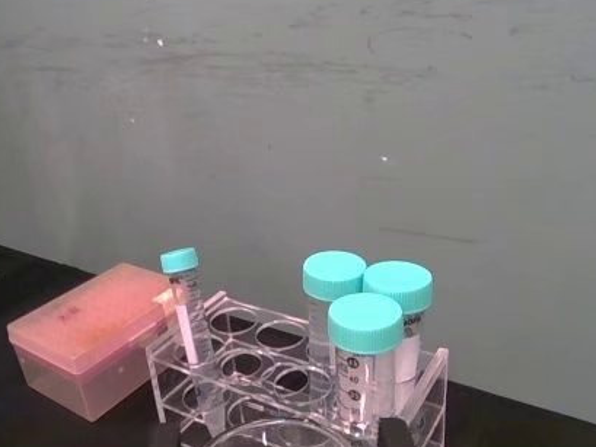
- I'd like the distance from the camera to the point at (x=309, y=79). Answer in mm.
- 676 mm
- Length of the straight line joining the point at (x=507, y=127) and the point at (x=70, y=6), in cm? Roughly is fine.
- 63 cm
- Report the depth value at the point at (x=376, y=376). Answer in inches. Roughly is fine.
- 10 in
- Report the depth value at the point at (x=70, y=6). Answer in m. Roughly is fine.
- 0.82 m
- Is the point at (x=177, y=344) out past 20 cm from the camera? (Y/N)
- Y
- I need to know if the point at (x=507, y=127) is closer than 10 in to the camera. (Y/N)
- N
